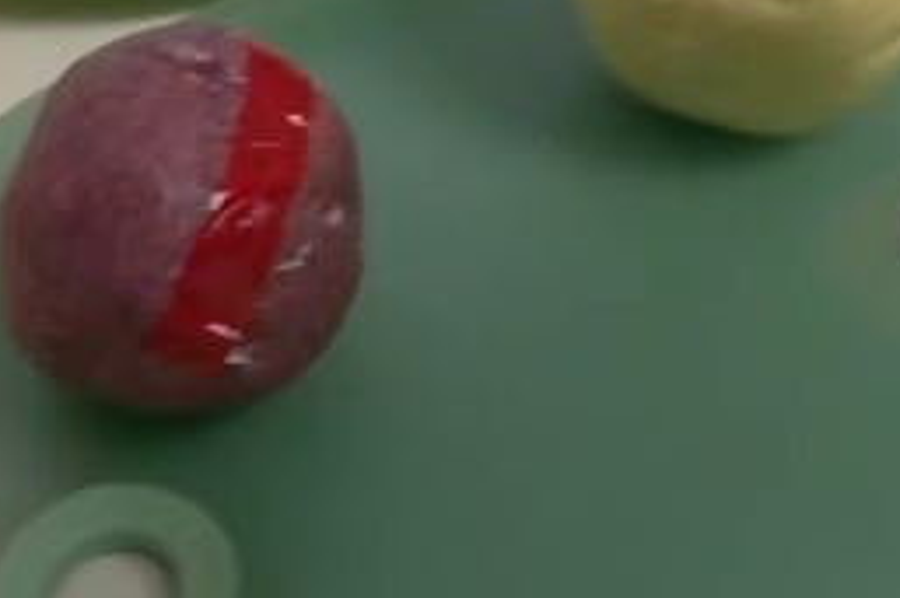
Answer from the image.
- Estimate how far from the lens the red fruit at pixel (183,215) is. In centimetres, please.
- Around 19 centimetres
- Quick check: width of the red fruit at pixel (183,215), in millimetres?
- Around 53 millimetres
